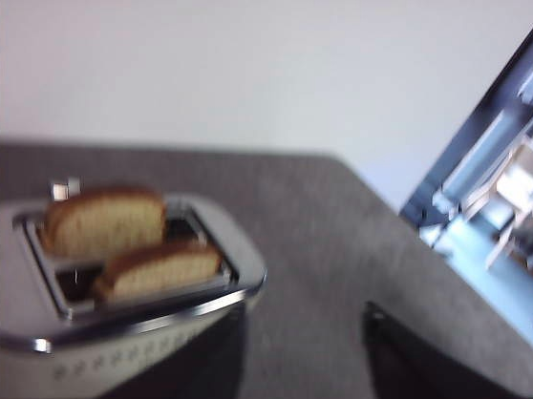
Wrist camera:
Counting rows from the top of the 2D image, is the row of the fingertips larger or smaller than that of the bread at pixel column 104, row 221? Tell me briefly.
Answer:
The row number is larger for the fingertips.
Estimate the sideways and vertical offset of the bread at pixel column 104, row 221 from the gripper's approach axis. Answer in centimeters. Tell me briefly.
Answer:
Shift 18 centimeters left and 6 centimeters down.
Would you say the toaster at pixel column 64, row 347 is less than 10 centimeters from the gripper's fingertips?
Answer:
No.
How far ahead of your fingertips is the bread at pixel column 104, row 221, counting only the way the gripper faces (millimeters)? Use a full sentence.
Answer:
The fingertips would draw level with the bread at pixel column 104, row 221 after a forward move of 244 millimeters.
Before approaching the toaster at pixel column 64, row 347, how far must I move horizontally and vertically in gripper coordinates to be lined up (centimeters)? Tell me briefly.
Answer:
Shift 17 centimeters left and 11 centimeters down.
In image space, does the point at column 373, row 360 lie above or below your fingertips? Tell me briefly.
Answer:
In the picture, the point at column 373, row 360 is below the fingertips.
